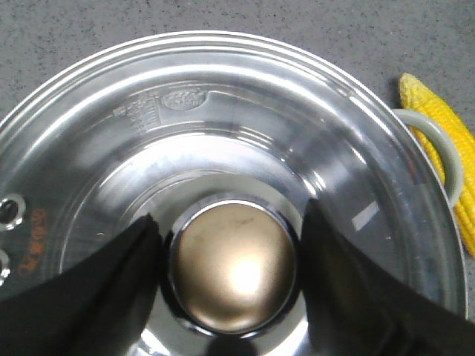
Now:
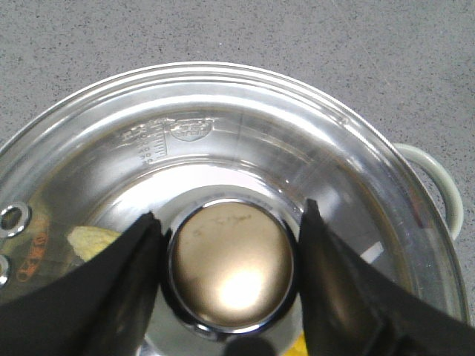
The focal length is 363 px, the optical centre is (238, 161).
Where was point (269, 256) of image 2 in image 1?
[271, 261]
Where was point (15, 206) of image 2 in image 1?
[10, 199]
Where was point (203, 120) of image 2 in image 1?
[198, 89]
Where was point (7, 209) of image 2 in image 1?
[2, 202]
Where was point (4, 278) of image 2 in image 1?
[7, 271]
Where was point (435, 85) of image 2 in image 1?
[439, 33]
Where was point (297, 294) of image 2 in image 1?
[300, 293]
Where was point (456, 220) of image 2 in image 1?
[457, 188]
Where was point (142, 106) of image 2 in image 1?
[133, 80]
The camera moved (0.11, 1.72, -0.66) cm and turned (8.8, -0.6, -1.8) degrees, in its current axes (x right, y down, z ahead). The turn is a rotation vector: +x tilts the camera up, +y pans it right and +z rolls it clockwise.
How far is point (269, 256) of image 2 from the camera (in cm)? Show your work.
Match in image 1: (271, 261)
Lens distortion: small
Without the rotation = (271, 261) rotated by (-8.8, 0.6, 1.8) degrees = (273, 325)
Disparity in y = 325 - 256 = 69 px
Pixels from centre = 325 - 161 = 164 px
Depth = (focal length × move down - pixels from centre × move ahead) / disparity = (363 × 1.72 - 164 × (-0.66)) / 69 = (624.36 - (-108.24)) / 69 = 732.6 / 69 = 10.6 cm
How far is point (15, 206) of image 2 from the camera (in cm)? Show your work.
Match in image 1: (10, 199)
Lens distortion: small
Without the rotation = (10, 199) rotated by (-8.8, 0.6, 1.8) degrees = (7, 249)
Disparity in y = 249 - 206 = 43 px
Pixels from centre = 249 - 161 = 88 px
Depth = (focal length × move down - pixels from centre × move ahead) / disparity = (363 × 1.72 - 88 × (-0.66)) / 43 = (624.36 - (-58.08)) / 43 = 682.44 / 43 = 15.9 cm
